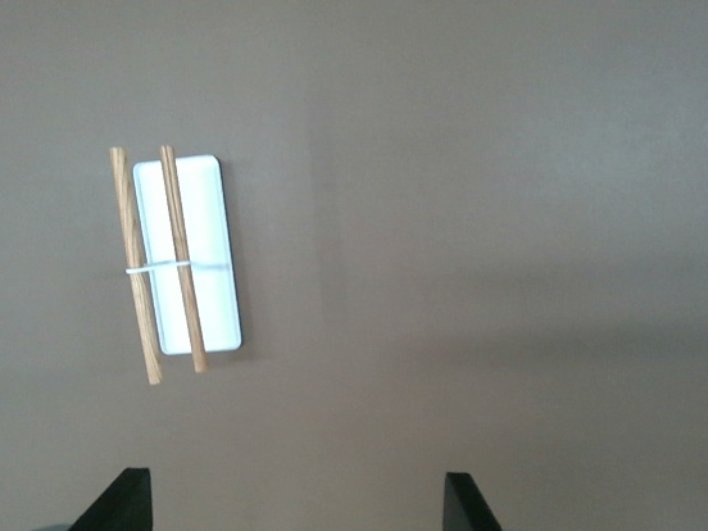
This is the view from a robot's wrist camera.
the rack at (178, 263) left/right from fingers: 149 millimeters to the left
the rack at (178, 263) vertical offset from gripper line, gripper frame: 83 millimeters up
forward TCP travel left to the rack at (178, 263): 367 millimeters
